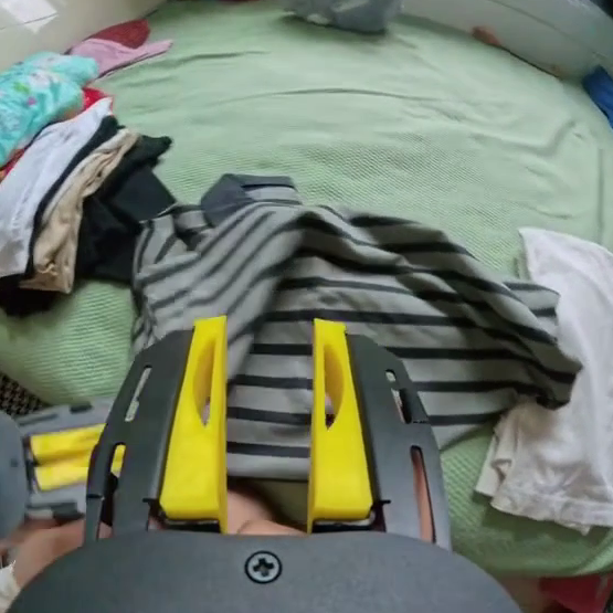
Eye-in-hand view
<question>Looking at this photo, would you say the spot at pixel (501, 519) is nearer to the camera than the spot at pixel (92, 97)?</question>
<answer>yep</answer>
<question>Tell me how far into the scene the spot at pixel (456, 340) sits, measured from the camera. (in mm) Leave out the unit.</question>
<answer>329</answer>
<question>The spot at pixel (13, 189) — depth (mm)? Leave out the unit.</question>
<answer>335</answer>
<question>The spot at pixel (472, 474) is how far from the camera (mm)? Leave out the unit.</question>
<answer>279</answer>
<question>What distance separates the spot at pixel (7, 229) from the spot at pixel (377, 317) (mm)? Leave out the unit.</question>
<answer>527</answer>
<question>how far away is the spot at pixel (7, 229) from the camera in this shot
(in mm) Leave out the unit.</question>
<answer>306</answer>
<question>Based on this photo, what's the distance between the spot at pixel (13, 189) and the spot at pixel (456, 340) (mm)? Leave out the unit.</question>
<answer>681</answer>
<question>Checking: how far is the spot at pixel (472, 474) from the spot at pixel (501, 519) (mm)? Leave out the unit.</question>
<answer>82</answer>
